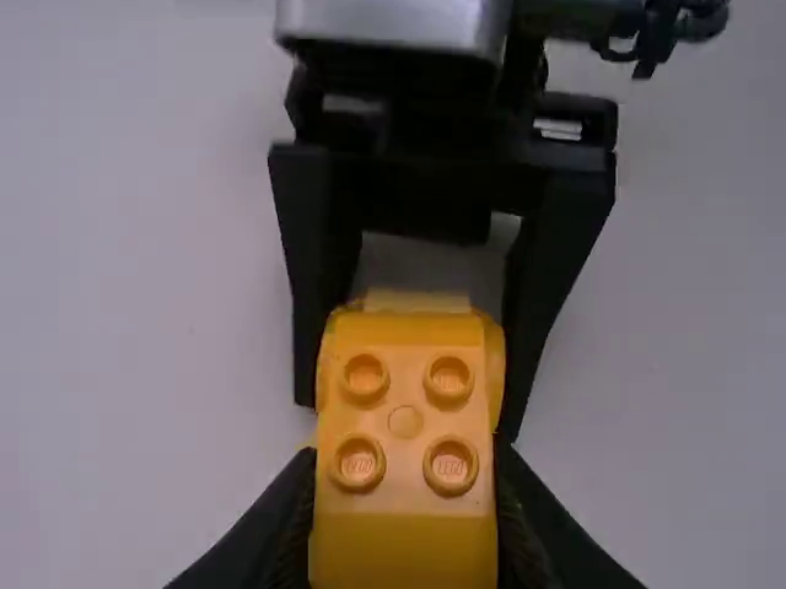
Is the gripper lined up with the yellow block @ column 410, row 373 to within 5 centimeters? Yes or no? yes
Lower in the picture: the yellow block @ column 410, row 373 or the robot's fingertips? the robot's fingertips
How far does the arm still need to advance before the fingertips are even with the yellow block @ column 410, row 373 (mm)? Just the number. 7
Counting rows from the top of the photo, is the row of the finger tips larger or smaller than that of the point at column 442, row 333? larger
